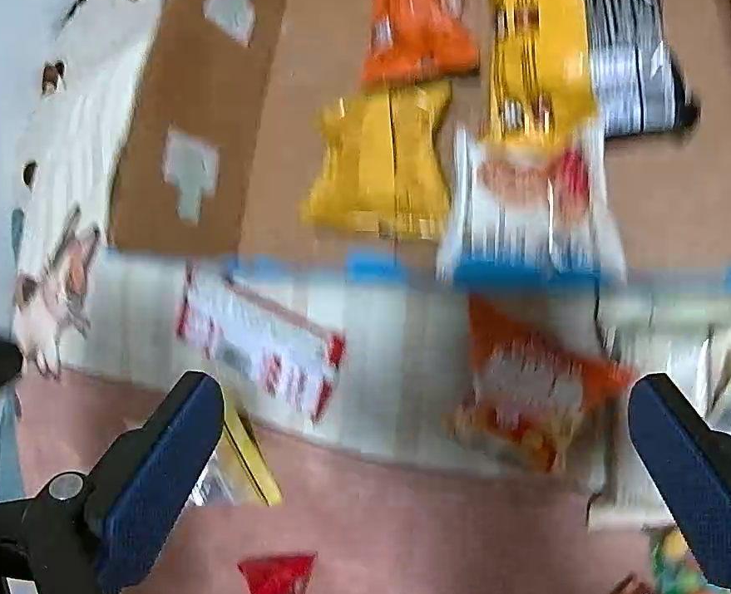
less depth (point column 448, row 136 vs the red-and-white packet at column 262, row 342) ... point column 448, row 136
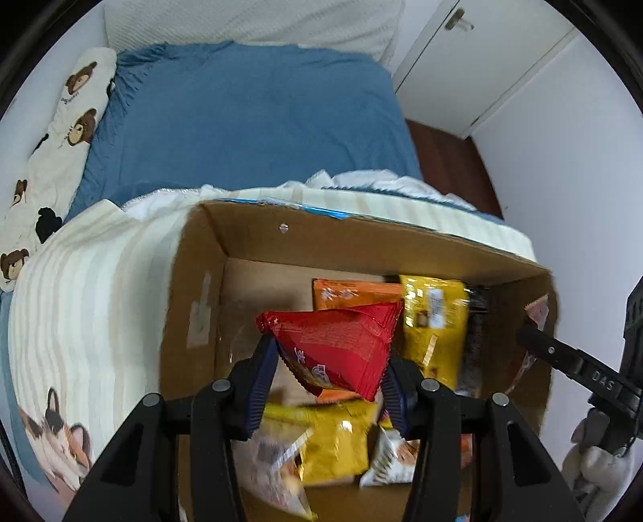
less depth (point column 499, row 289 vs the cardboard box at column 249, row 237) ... the cardboard box at column 249, row 237
